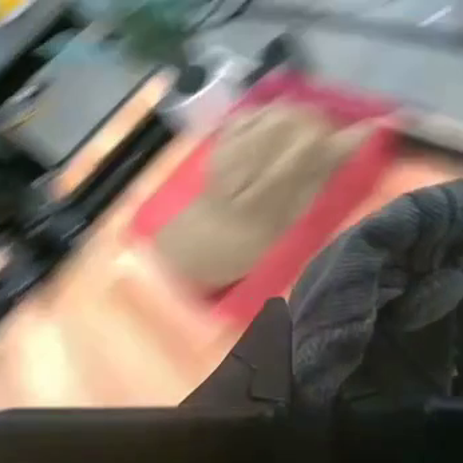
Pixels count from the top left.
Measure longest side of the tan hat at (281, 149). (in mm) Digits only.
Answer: 198
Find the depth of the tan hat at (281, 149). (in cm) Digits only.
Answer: 39.6
